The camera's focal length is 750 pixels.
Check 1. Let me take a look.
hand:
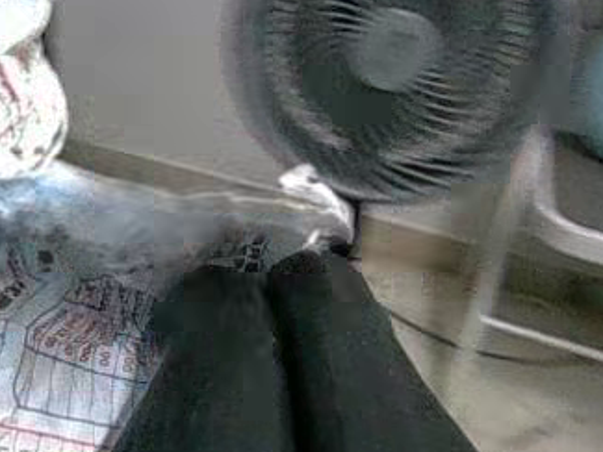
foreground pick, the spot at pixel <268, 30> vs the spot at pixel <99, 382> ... the spot at pixel <99, 382>
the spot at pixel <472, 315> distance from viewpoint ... 43.6 inches
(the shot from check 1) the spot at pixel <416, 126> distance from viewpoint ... 24.4 inches
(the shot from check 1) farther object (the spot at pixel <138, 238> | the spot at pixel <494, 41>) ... the spot at pixel <494, 41>
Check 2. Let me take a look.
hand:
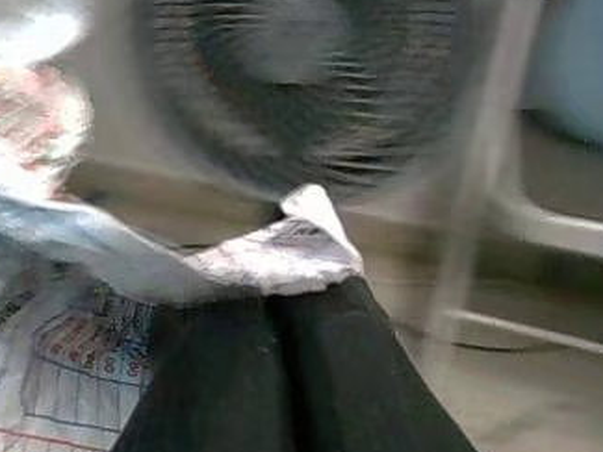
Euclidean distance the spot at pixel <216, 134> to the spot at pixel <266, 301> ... 19.9 inches
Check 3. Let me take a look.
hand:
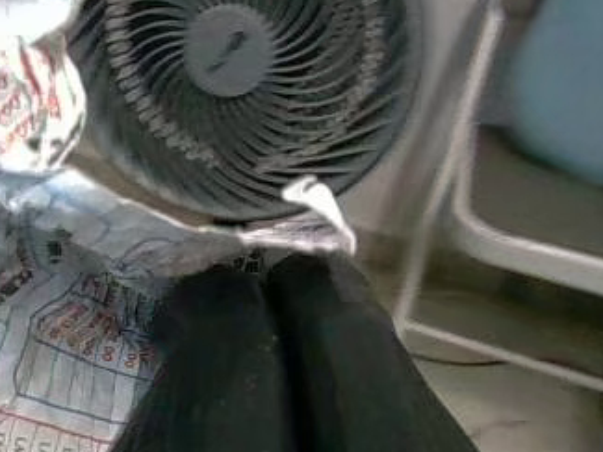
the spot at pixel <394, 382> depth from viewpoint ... 2.7 inches
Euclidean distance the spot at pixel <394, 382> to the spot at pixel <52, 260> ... 2.1 inches
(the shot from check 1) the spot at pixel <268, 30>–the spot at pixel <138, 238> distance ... 21.2 inches
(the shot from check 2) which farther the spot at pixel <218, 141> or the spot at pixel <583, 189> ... the spot at pixel <583, 189>
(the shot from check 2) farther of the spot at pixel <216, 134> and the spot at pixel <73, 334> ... the spot at pixel <216, 134>
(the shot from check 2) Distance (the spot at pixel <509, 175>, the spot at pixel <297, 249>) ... 35.2 inches
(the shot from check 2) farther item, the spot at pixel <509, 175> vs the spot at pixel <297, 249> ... the spot at pixel <509, 175>
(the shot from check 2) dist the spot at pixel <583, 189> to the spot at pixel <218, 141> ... 20.6 inches
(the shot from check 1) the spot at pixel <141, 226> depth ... 3.7 inches
